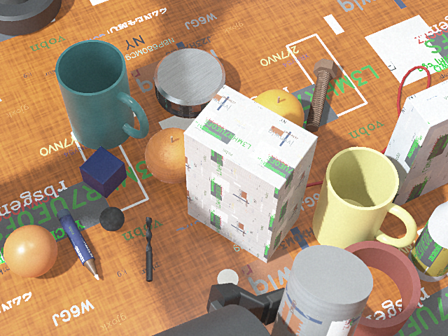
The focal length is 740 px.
Query: For this image, determine the depth of the surface at x=2, y=173.
Result: 841 millimeters
Query: Is it the ball at pixel x=30, y=250 or the surface at x=190, y=105 that's farther from the camera?
Result: the surface at x=190, y=105
Query: Can you tell me whether the can at pixel x=187, y=81 or the surface at x=336, y=214 is closer to the camera?
Result: the surface at x=336, y=214
